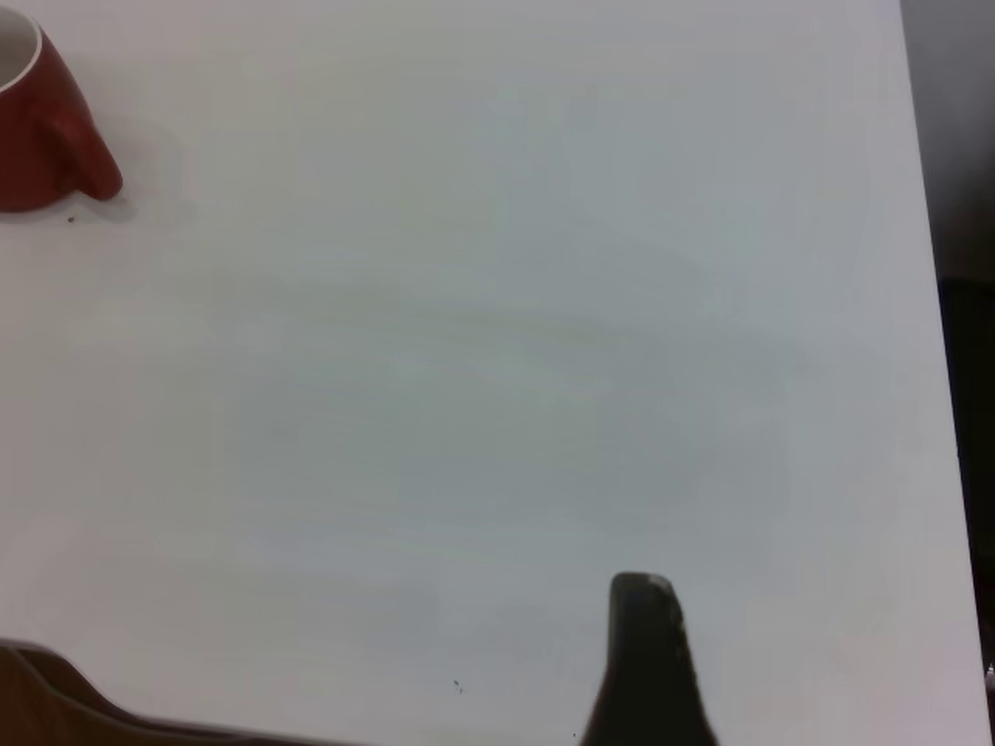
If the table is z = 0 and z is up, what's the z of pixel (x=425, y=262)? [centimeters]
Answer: It's 0.0 cm up.
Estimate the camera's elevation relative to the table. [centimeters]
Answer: The camera is at 46.3 cm.
